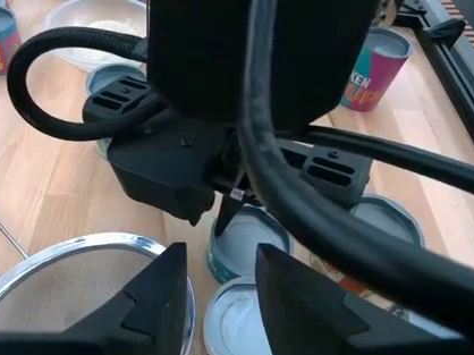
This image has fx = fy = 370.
The side-to-side move that centers the gripper on the strainer located at [69, 278] is 0.109 meters left.
To line up on the strainer located at [69, 278], the camera view shows the gripper should go down.
Along the tool axis, the strainer located at [69, 278] sits beyond the tool tip by 0.174 meters.
